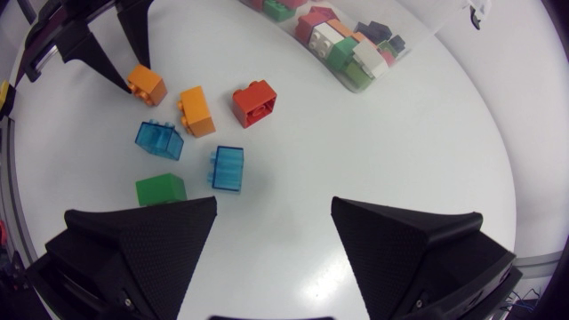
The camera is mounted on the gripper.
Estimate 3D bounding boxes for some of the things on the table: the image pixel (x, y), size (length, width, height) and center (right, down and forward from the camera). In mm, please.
- translucent blue toy block: [164, 140], [36, 24, 31], [-101, -14, 146] mm

